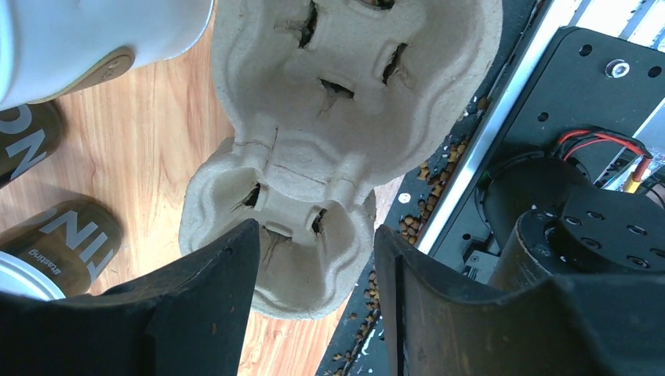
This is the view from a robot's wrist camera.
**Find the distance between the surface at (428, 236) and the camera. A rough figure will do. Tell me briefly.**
I'd estimate 27 centimetres.

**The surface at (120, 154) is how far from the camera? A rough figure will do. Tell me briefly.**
I'd estimate 27 centimetres.

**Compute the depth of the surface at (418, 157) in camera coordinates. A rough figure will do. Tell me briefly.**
Estimated at 15 centimetres.

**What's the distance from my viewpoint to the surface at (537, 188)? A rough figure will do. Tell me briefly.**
Estimated at 18 centimetres.

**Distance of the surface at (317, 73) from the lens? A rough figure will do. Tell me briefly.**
Roughly 18 centimetres.

